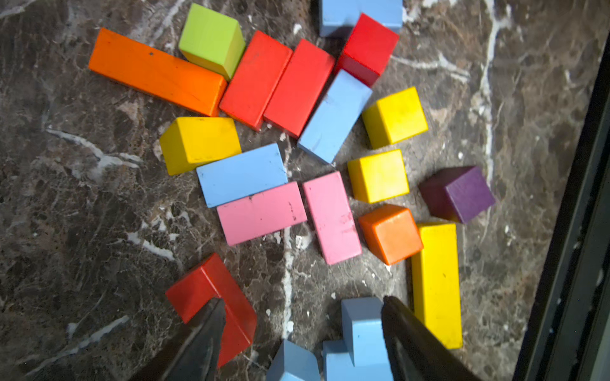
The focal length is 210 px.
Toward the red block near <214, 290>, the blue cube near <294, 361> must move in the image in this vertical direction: up.
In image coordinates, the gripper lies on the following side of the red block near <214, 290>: right.
